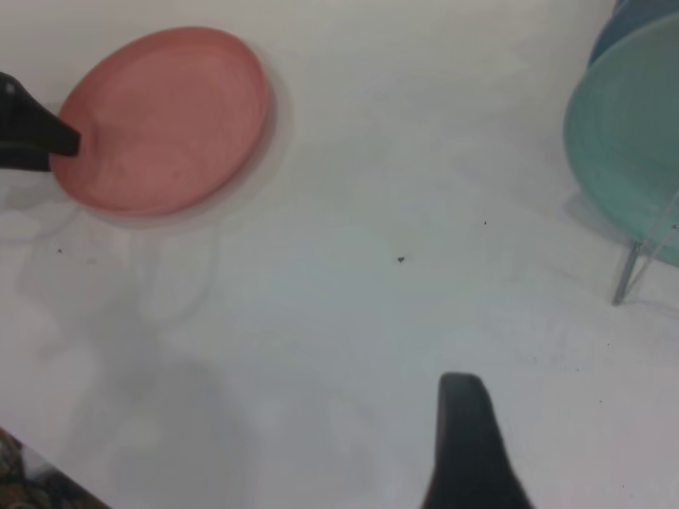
> Which has the lower depth value, the spot at pixel column 245, row 153 or the spot at pixel column 278, row 474?
the spot at pixel column 278, row 474
> What distance separates the spot at pixel column 397, row 392 from the camera, in cm? A rough figure will do. Write numbers in words.
forty-two centimetres
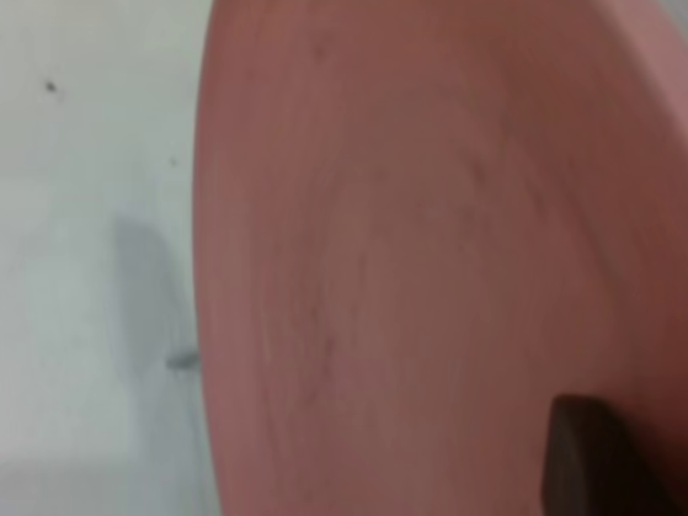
> What distance separates the spot at pixel column 44, row 136 from the camera, in cm? A rough figure will do. Write numbers in words.
thirty-six centimetres
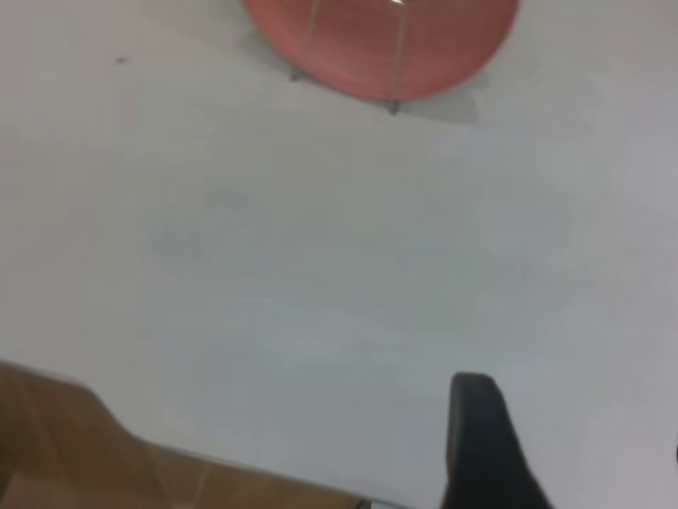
> What distance separates the spot at pixel column 361, row 341 from the camera, in cm? A rough figure will do. Write numbers in words.
forty-three centimetres
